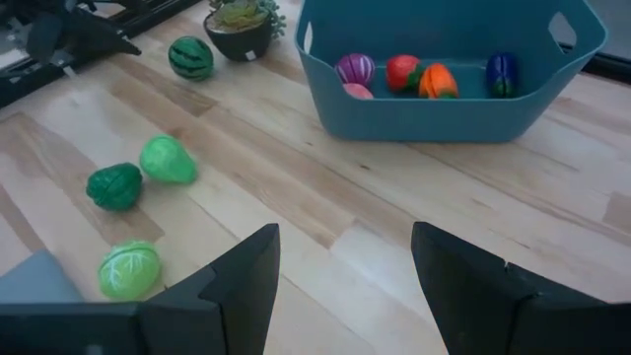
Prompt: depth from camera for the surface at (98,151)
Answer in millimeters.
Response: Maybe 416 mm.

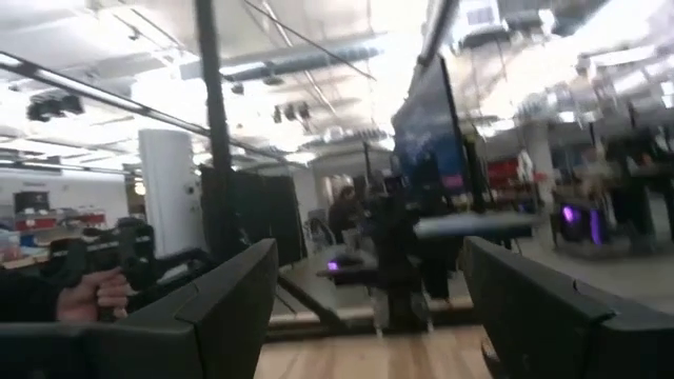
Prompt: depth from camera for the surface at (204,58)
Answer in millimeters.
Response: Maybe 789 mm.

